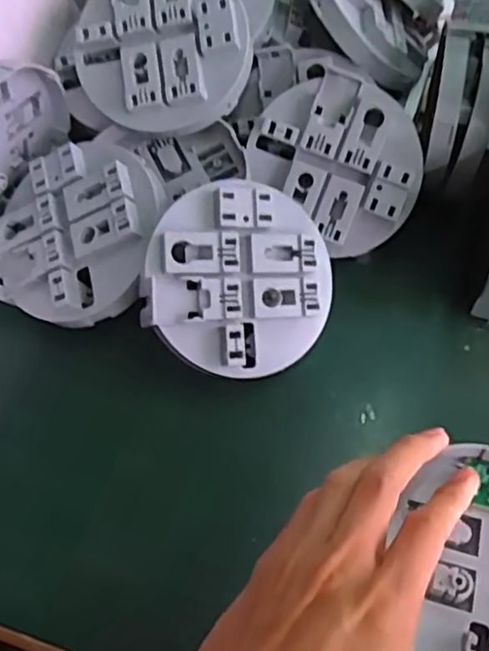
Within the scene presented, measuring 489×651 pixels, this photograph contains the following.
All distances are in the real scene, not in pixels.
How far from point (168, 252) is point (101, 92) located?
5.10 inches

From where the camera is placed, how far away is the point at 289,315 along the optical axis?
351 mm

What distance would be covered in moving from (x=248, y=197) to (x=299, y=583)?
0.188 meters

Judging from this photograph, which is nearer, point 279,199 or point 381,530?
point 381,530

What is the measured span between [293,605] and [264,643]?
1.7cm

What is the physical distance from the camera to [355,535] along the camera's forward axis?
27.2cm

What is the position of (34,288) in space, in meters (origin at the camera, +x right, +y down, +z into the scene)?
(-0.114, -0.020, 0.364)

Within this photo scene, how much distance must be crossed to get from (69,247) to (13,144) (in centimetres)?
8.5

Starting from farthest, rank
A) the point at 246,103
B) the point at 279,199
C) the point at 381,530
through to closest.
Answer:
the point at 246,103
the point at 279,199
the point at 381,530

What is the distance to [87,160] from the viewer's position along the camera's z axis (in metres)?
0.376

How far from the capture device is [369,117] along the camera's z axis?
1.222ft

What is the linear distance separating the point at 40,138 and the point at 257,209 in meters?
0.163

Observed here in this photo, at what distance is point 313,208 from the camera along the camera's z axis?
0.389m

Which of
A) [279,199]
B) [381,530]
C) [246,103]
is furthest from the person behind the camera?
[246,103]

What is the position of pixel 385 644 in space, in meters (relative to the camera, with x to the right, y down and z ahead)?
(0.052, 0.117, 0.248)

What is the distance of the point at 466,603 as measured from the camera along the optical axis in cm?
29.0

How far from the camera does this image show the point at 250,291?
34.6cm

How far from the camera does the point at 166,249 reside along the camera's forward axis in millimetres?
332

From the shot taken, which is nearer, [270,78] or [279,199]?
[279,199]

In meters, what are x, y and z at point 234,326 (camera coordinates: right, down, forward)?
(-0.005, 0.000, 0.340)

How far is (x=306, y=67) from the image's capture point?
0.393m

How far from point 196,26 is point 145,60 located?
3.5 centimetres

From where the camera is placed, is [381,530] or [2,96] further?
[2,96]
